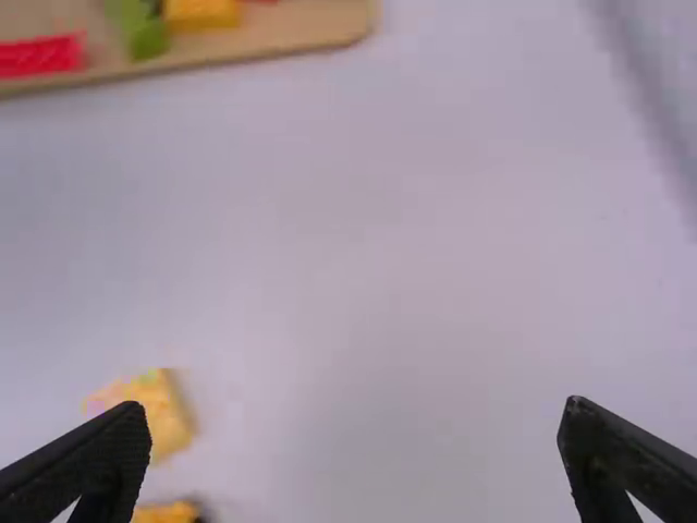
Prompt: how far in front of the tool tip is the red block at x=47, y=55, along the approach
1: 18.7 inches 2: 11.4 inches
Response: 2

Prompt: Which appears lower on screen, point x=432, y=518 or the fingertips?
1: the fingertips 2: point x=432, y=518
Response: 2

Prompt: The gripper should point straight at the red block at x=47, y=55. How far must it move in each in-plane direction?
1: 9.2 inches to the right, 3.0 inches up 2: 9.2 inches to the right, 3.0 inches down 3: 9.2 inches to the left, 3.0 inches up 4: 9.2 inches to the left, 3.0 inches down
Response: 3

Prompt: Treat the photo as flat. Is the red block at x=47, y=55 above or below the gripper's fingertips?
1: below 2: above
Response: 2

